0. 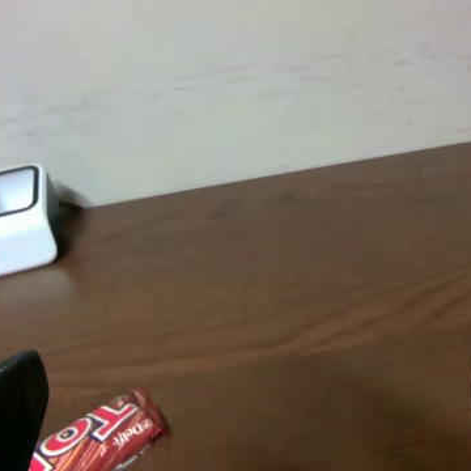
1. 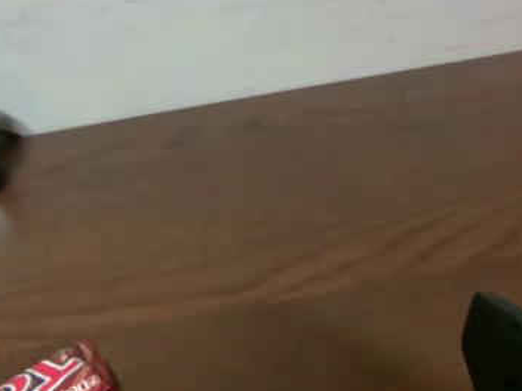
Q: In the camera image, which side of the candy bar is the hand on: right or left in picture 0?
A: right
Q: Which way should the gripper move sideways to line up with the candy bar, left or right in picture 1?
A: left
